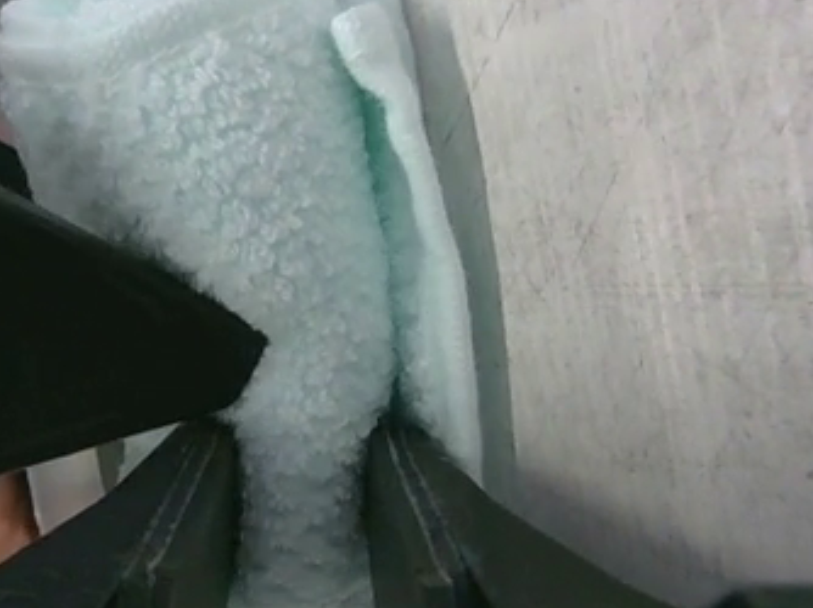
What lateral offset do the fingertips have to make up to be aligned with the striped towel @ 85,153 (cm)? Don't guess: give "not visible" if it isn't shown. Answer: not visible
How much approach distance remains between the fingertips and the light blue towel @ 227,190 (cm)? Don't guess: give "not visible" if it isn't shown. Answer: 1.1 cm
